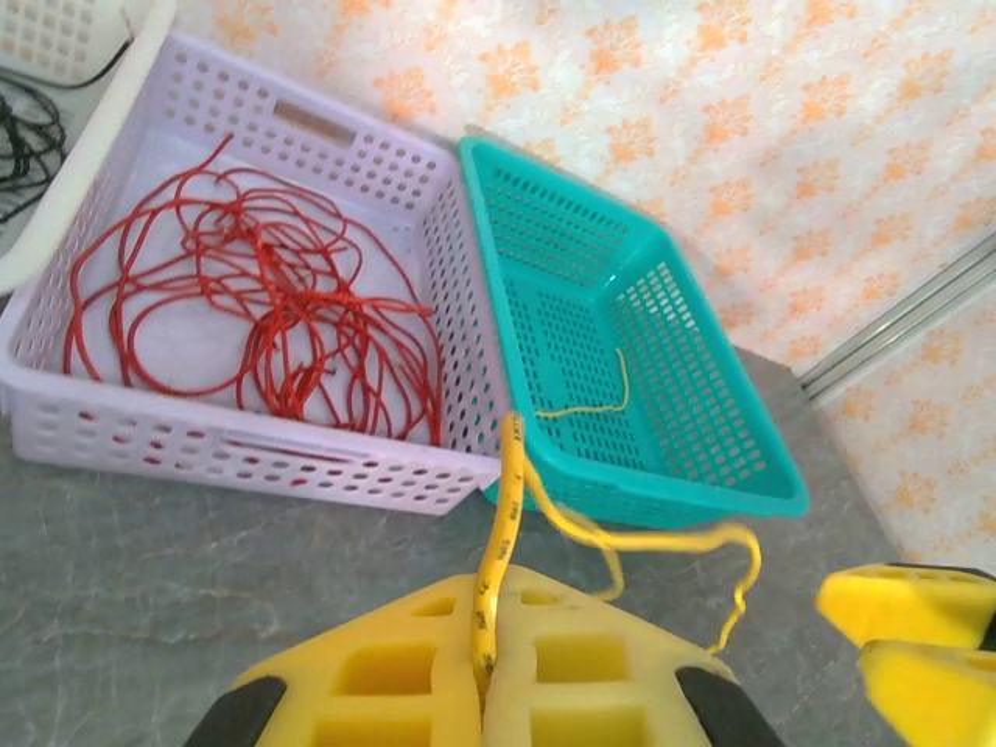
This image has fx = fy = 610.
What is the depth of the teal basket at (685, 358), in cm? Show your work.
Actual size ≈ 37.0 cm
Edge pixels: (497, 145), (696, 523)
Apparent size = √((696 − 497)² + (523 − 145)²) = 427 px
Depth = focal length × actual size ÷ apparent size = 610 × 37.0 ÷ 427 = 52.9 cm
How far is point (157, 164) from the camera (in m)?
0.46
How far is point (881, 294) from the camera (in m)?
0.80
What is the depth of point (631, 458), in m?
0.54
